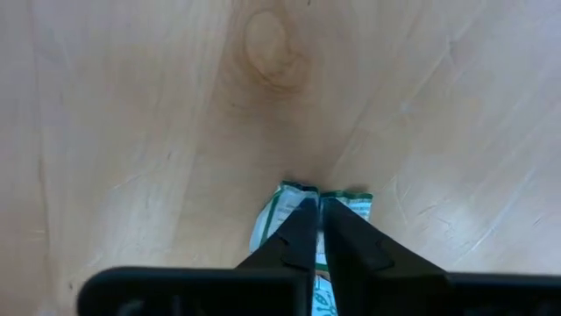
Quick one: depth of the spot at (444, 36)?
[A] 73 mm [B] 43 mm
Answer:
[A]
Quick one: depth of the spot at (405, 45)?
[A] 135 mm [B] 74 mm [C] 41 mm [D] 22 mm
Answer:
[B]
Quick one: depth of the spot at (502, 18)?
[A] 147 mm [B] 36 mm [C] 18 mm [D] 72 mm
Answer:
[D]
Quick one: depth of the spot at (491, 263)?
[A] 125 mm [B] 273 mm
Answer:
[A]
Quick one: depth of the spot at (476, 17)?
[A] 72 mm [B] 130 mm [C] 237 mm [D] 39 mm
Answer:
[A]
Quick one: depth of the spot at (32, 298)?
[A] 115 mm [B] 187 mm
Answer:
[A]
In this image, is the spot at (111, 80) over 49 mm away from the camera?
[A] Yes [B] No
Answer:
[A]
